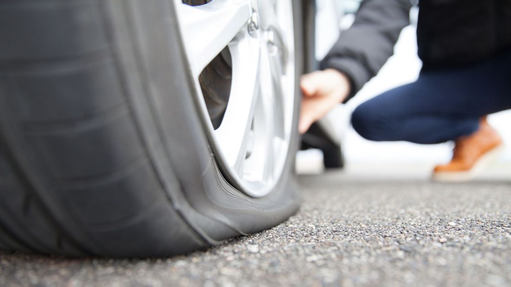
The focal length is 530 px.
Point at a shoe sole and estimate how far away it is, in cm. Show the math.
Pixel: (472, 171)
Opposite edges: (434, 181), (505, 148)
Size in pixels = √((505 - 434)² + (181 - 148)²) = 78 px
True size ≈ 20.7 cm
Distance = focal length · true size / size in pixels = 530 · 20.7 / 78 = 140.7 cm
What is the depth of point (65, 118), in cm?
62.1
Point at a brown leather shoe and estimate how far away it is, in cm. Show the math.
Pixel: (470, 154)
Opposite edges: (439, 181), (496, 131)
Size in pixels = √((496 - 439)² + (181 - 131)²) = 76 px
True size ≈ 20.2 cm
Distance = focal length · true size / size in pixels = 530 · 20.2 / 76 = 140.9 cm
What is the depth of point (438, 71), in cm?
136.8
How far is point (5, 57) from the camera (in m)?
0.611
